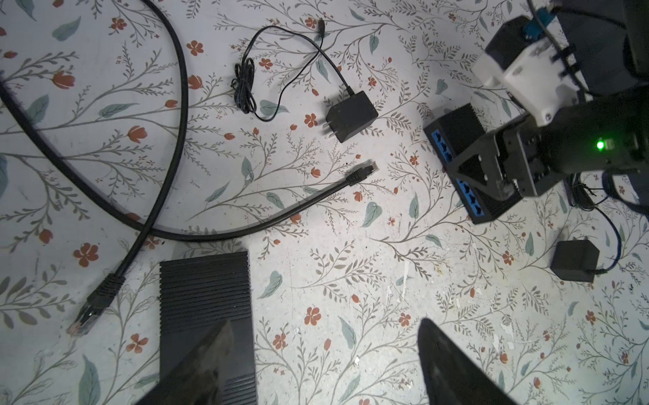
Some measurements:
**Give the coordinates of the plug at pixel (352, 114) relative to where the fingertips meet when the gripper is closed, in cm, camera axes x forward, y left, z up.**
(16.3, -3.2, 14.4)

